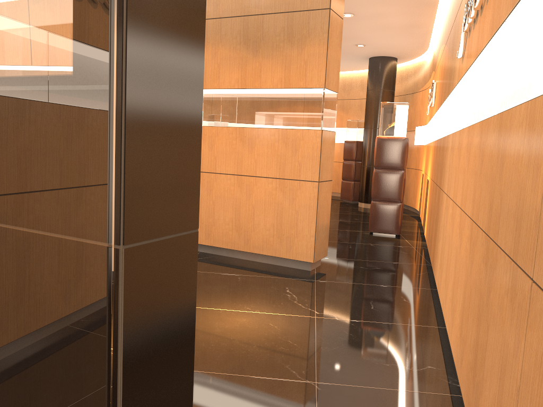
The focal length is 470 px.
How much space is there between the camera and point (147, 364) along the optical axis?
1.59m

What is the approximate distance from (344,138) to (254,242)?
8084 mm

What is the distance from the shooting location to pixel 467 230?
2568 millimetres

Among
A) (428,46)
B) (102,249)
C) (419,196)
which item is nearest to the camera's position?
(102,249)

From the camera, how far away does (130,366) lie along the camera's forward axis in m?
1.51

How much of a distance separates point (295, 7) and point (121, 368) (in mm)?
4071

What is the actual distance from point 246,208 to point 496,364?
144 inches

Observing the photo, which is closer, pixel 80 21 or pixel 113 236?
pixel 80 21

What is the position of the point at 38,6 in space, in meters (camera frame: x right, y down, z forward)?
(-0.53, -0.45, 1.07)

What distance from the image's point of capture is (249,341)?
3.04 meters

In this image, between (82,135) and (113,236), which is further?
(113,236)

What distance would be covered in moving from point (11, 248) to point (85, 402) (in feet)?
1.85

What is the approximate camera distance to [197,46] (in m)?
1.66

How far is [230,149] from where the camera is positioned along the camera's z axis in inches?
202

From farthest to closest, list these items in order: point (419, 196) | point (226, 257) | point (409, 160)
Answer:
1. point (409, 160)
2. point (419, 196)
3. point (226, 257)

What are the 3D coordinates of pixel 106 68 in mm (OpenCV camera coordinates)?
(-465, -381, 1329)

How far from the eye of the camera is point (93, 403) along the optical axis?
140 centimetres

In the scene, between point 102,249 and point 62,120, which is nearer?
point 62,120

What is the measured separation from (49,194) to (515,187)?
1.42 m

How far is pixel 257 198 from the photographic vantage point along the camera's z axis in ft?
16.5

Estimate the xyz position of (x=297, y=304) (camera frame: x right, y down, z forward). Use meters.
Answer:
(0.21, 0.82, 3.81)

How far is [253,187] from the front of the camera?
16.5 feet

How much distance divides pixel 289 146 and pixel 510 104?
3.11 meters
